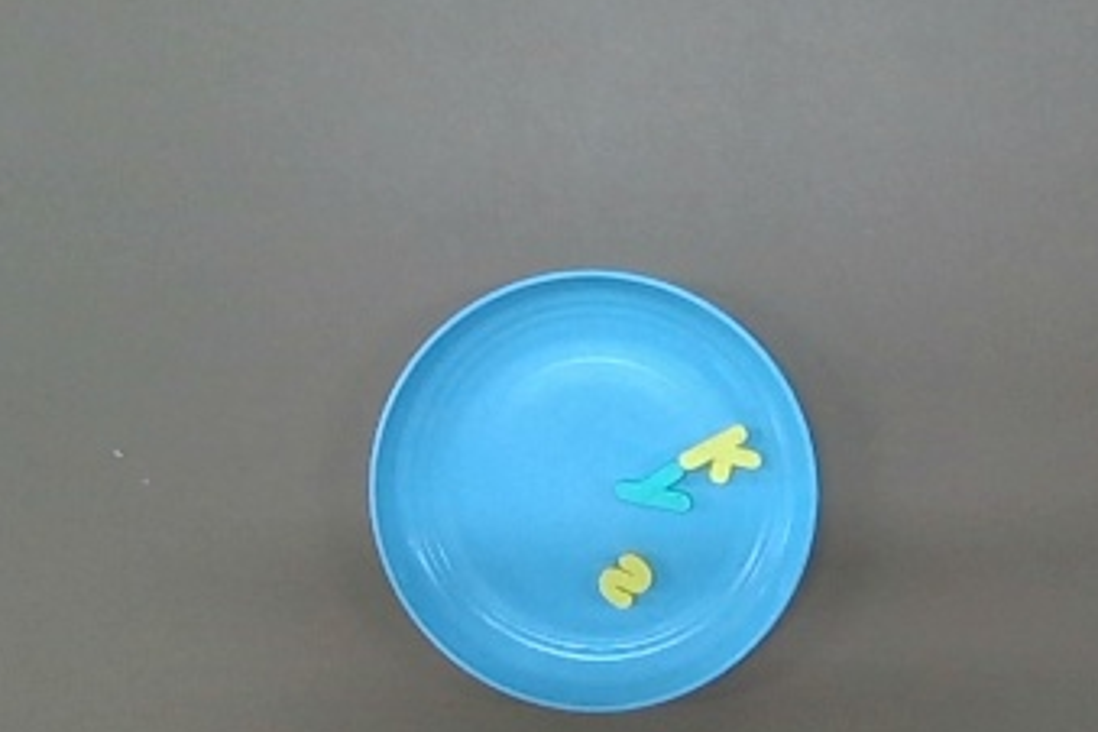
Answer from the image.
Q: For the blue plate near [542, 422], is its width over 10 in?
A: No
